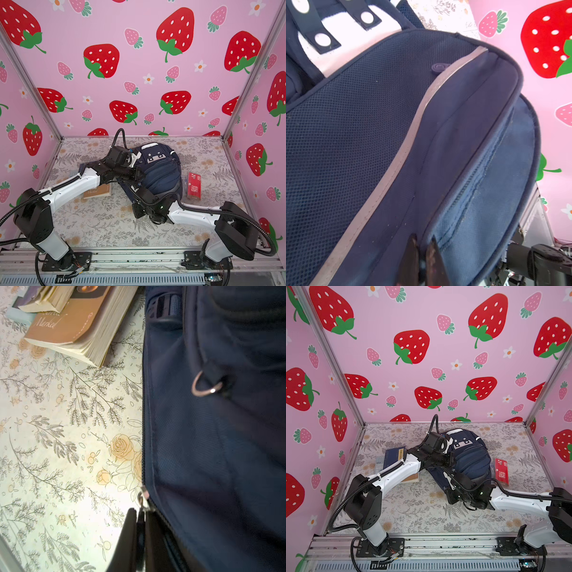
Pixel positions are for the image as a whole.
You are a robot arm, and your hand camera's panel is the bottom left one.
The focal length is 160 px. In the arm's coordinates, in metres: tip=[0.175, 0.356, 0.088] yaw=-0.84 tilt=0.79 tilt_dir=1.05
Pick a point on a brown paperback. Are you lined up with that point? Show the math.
Brown paperback: pixel (74, 323)
Where the gripper would land if lowered vertically: (139, 516)
Gap right in the picture: about -0.089 m
Gap up in the picture: about 0.183 m
Picture right, in the arm's axes = (cos(yaw), sin(yaw)) = (cos(-0.84), sin(-0.84)) = (0.667, -0.745)
Picture up, in the arm's axes = (-sin(yaw), cos(yaw)) = (0.745, 0.667)
Move = gap right * picture right + gap up * picture up = -0.089 * (0.667, -0.745) + 0.183 * (0.745, 0.667) = (0.077, 0.188) m
Goal = tip + move = (0.175, 0.356) + (0.077, 0.188) = (0.252, 0.544) m
Length of the move = sqrt(0.077^2 + 0.188^2) = 0.203 m
Lined up (within 0.02 m)? 0.203 >= 0.02, so no
